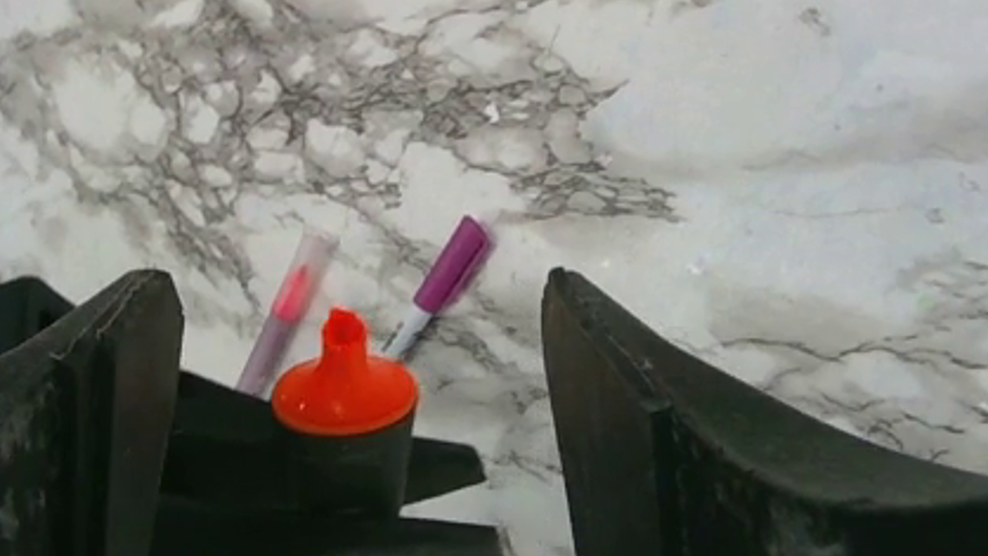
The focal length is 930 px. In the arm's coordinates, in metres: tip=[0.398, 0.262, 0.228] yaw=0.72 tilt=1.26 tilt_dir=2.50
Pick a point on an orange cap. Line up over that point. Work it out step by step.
Orange cap: pixel (341, 393)
Going straight down, the gripper lands at: (722, 394)
Error right in the image ≈ -0.013 m
Error up in the image ≈ -0.014 m
Image right, in the arm's axes = (cos(yaw), sin(yaw)) = (cos(0.72), sin(0.72)) = (0.752, 0.659)
Image up, in the arm's axes = (-sin(yaw), cos(yaw)) = (-0.659, 0.752)
Move = error right · image right + error up · image up = -0.013 · (0.752, 0.659) + (-0.014) · (-0.659, 0.752) = (-0.001, -0.019) m
Target = tip + move = (0.398, 0.262) + (-0.001, -0.019) = (0.397, 0.243) m
Length of the move = √((-0.001)² + (-0.019)²) = 0.019 m
Lined up to begin with (within 0.02 m)? 0.019 < 0.02, so yes
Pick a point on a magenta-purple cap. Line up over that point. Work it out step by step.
Magenta-purple cap: pixel (466, 249)
Going straight down, the gripper lands at: (722, 394)
Error right in the image ≈ -0.089 m
Error up in the image ≈ 0.062 m
Image right, in the arm's axes = (cos(yaw), sin(yaw)) = (cos(0.72), sin(0.72)) = (0.752, 0.659)
Image up, in the arm's axes = (-sin(yaw), cos(yaw)) = (-0.659, 0.752)
Move = error right · image right + error up · image up = -0.089 · (0.752, 0.659) + 0.062 · (-0.659, 0.752) = (-0.108, -0.012) m
Target = tip + move = (0.398, 0.262) + (-0.108, -0.012) = (0.290, 0.250) m
Length of the move = √((-0.108)² + (-0.012)²) = 0.109 m
Lined up to begin with (within 0.02 m)? 0.109 ≥ 0.02, so no
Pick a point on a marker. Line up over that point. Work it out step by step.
Marker: pixel (315, 251)
Going straight down, the gripper lands at: (722, 394)
Error right in the image ≈ -0.171 m
Error up in the image ≈ 0.075 m
Image right, in the arm's axes = (cos(yaw), sin(yaw)) = (cos(0.72), sin(0.72)) = (0.752, 0.659)
Image up, in the arm's axes = (-sin(yaw), cos(yaw)) = (-0.659, 0.752)
Move = error right · image right + error up · image up = -0.171 · (0.752, 0.659) + 0.075 · (-0.659, 0.752) = (-0.178, -0.056) m
Target = tip + move = (0.398, 0.262) + (-0.178, -0.056) = (0.220, 0.206) m
Length of the move = √((-0.178)² + (-0.056)²) = 0.187 m
Lined up to begin with (within 0.02 m)? 0.187 ≥ 0.02, so no
